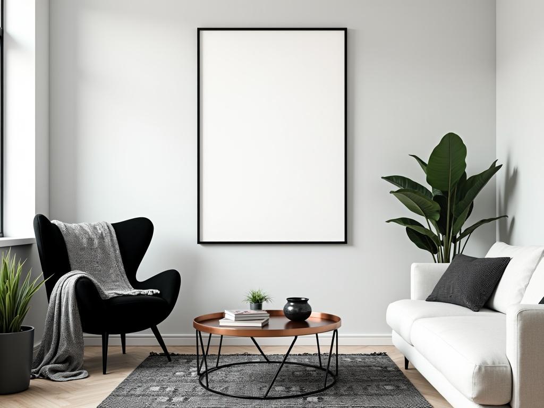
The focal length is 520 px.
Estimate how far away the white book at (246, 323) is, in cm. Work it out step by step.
Edges: (219, 322), (267, 323)
True span ≈ 26.1 cm
Span in the image = √((267 - 219)² + (323 - 322)²) = 48 px
Distance from the camera = focal length · true span / span in the image = 520 · 26.1 / 48 = 282.8 cm
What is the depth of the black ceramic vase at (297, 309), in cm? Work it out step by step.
Edges: (282, 309), (312, 309)
True span ≈ 16.4 cm
Span in the image = 312 - 282 = 30 px
Distance from the camera = focal length · true span / span in the image = 520 · 16.4 / 30 = 284.3 cm
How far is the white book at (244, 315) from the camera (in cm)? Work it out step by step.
Edges: (224, 315), (269, 315)
True span ≈ 24.5 cm
Span in the image = 269 - 224 = 45 px
Distance from the camera = focal length · true span / span in the image = 520 · 24.5 / 45 = 283.1 cm
